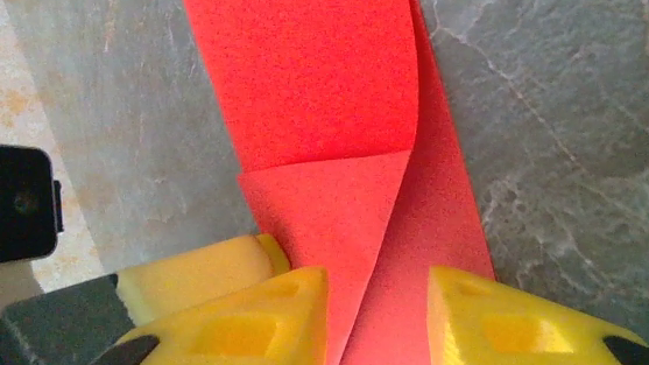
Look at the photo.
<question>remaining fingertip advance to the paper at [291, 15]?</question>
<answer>About 0.045m</answer>
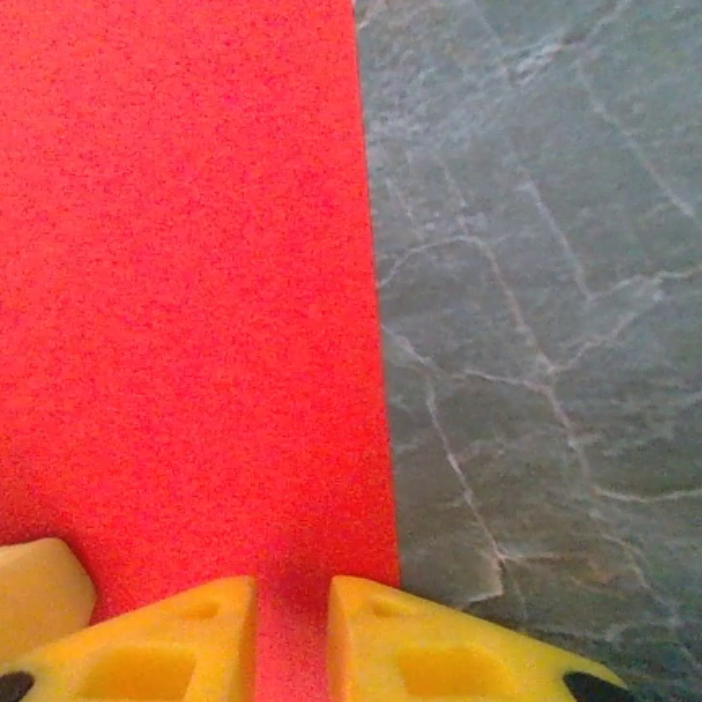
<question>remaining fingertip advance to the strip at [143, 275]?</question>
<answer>About 0.025m</answer>
